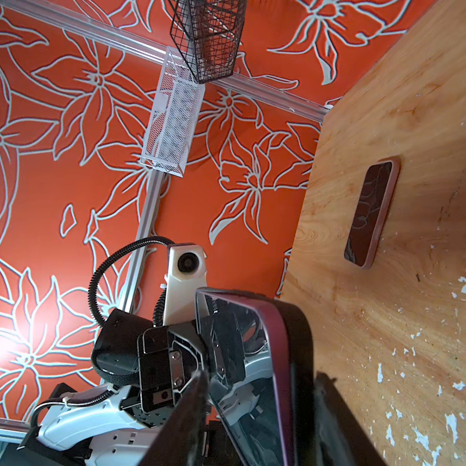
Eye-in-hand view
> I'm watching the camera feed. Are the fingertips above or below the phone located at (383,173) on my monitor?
Below.
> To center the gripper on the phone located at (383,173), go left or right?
Right.
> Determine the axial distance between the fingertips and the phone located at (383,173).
325 mm.
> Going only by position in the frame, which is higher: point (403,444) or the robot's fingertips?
The robot's fingertips.
